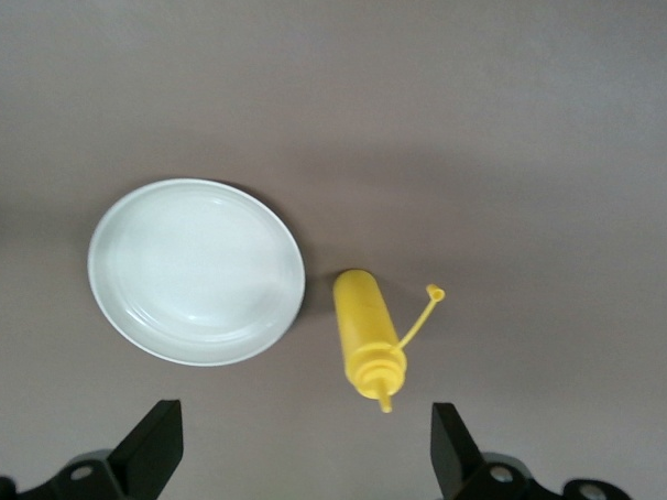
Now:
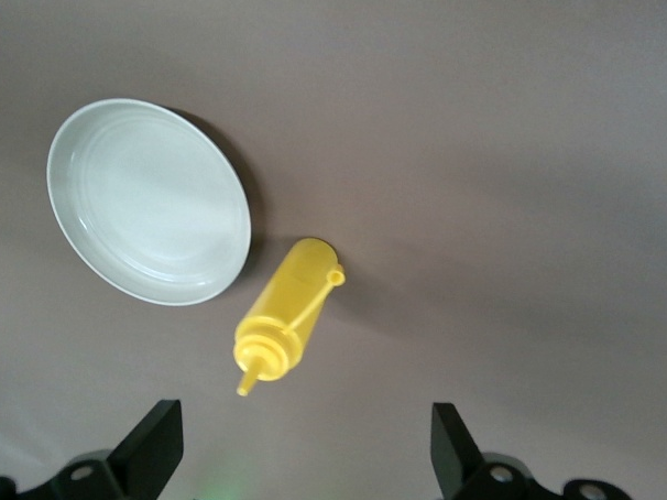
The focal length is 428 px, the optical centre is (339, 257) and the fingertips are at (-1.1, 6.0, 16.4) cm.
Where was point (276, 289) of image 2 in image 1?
[357, 318]
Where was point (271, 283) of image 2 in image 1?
[344, 316]
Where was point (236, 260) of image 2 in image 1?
[289, 305]
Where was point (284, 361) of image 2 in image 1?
[400, 376]
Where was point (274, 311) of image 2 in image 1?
[376, 336]
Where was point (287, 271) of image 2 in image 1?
[354, 301]
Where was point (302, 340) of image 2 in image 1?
[406, 355]
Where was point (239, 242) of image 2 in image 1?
[291, 287]
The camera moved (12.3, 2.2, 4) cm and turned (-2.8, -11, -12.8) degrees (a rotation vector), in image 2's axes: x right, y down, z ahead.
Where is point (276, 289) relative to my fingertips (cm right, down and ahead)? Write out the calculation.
Same point in image 1: (357, 318)
Lens distortion: small
With the camera's turn undone = (357, 318) rotated by (2.8, 11, 12.8) degrees = (428, 310)
Shift in x = 428 - 276 = 152 px
Pixels from centre = 428 - 339 = 89 px
Depth = (focal length * move right - pixels from centre * move ahead) / shift = (428 * 12.3 - 89 * 4) / 152 = (5264.4 - 356) / 152 = 4908.4 / 152 = 32.3 cm
Right of the camera = (x - centre x) * depth / focal length = (276 - 339) * 32.3 / 428 = -4.8 cm
Down from the camera = (y - centre y) * depth / focal length = (289 - 257) * 32.3 / 428 = 2.4 cm
Offset = (right, down, depth) - fingertips = (-4.8, 2.4, 32.3) - (-1.1, 6.0, 16.4) = (-3.7, -3.6, 15.9) cm
Would closing now pinch that exact spot? no
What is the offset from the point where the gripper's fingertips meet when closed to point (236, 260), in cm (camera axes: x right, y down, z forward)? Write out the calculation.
Same point in image 1: (289, 305)
Lens distortion: small
With the camera's turn undone = (289, 305) rotated by (2.8, 11, 12.8) degrees = (364, 281)
Shift in x = 364 - 236 = 128 px
Pixels from centre = 364 - 339 = 25 px
Depth = (focal length * move right - pixels from centre * move ahead) / shift = (428 * 12.3 - 25 * 4) / 128 = (5264.4 - 100) / 128 = 5164.4 / 128 = 40.3 cm
Right of the camera = (x - centre x) * depth / focal length = (236 - 339) * 40.3 / 428 = -9.7 cm
Down from the camera = (y - centre y) * depth / focal length = (260 - 257) * 40.3 / 428 = 0.3 cm
Offset = (right, down, depth) - fingertips = (-9.7, 0.3, 40.3) - (-1.1, 6.0, 16.4) = (-8.6, -5.7, 23.9) cm
Would closing now pinch that exact spot? no
